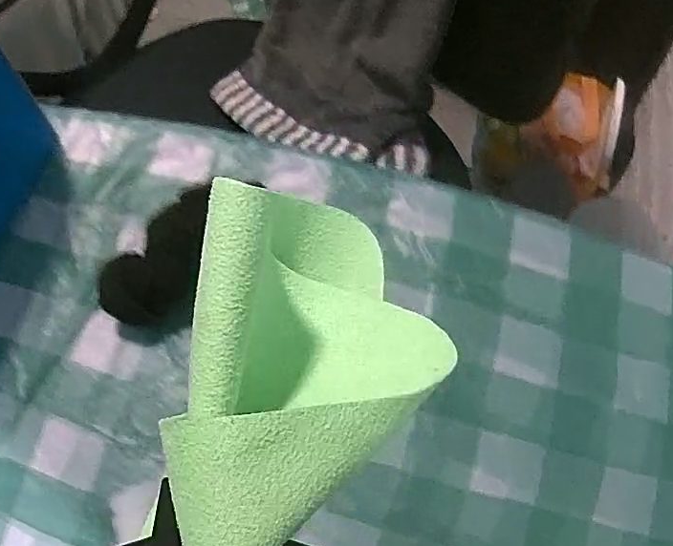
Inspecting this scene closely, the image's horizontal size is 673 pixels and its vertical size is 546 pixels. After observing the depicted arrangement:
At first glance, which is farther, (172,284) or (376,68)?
(376,68)

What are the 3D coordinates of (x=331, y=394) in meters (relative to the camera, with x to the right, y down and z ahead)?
(-0.001, 0.024, 0.114)

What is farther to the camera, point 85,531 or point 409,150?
point 409,150

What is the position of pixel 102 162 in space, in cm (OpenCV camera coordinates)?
(-13.9, -7.0, 33.5)

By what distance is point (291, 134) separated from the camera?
59.7 cm

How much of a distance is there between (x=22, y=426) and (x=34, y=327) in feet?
0.182

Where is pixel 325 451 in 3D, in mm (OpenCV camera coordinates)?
(-1, 28, 89)

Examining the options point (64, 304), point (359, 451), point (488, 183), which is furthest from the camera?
point (488, 183)

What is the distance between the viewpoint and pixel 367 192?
328 mm

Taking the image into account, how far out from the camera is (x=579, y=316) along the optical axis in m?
0.303

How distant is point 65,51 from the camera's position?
1.106m

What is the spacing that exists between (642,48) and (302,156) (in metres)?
0.905

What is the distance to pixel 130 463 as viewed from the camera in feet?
0.862

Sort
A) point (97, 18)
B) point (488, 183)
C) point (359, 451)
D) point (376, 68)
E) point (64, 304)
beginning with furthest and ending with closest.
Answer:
point (97, 18) > point (488, 183) > point (376, 68) > point (64, 304) > point (359, 451)

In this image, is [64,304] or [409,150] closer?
[64,304]

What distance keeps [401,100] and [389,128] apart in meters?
0.032

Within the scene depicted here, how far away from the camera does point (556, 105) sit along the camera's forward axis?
0.817 metres

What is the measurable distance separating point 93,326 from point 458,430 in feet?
0.639

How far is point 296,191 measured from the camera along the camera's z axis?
32.7 centimetres

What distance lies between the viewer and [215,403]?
0.099m

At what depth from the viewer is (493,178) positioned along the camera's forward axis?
33.98 inches

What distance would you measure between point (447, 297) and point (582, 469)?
0.370 ft

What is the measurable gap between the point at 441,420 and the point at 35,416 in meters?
0.207
